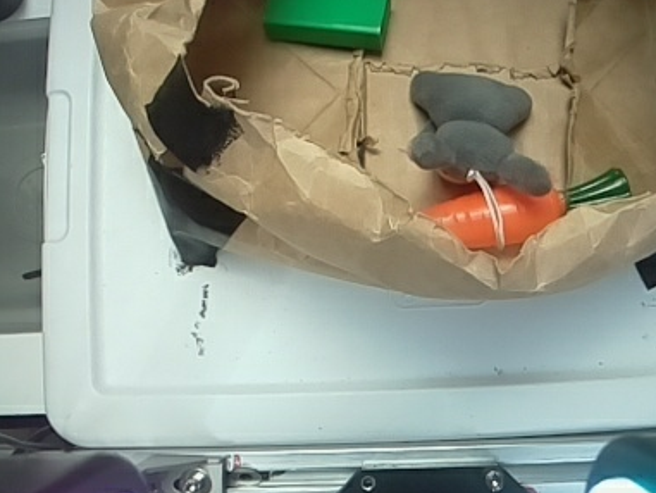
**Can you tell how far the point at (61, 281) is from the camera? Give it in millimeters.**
290 millimeters

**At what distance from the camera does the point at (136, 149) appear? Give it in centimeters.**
30.2 centimeters

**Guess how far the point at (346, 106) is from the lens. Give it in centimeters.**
28.7 centimeters

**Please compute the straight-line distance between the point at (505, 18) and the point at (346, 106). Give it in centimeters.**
9.6 centimeters

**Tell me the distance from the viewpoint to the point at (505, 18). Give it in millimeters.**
294 millimeters

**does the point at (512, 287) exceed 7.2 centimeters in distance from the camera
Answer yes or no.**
Yes

